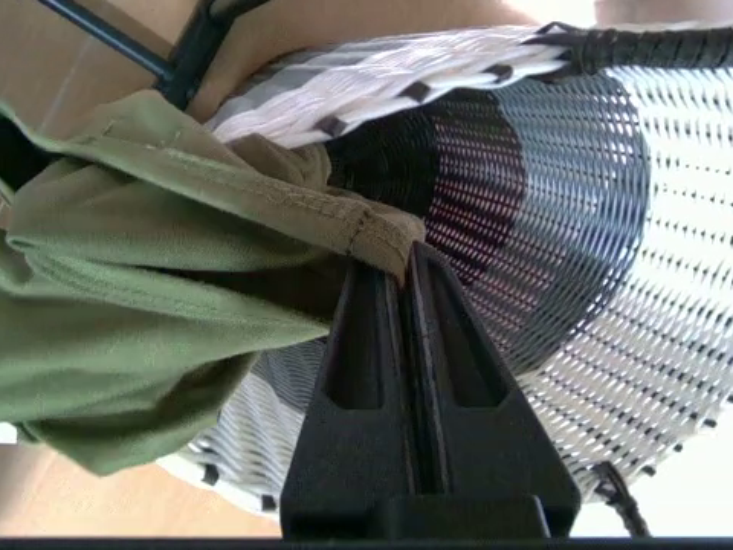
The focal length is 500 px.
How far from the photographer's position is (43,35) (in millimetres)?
452

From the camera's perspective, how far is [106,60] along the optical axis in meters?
0.477

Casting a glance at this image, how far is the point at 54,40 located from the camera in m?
0.457

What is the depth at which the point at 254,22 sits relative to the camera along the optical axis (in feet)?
1.662

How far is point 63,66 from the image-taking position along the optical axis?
18.37 inches

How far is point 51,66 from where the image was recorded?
463mm

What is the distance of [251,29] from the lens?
20.15 inches
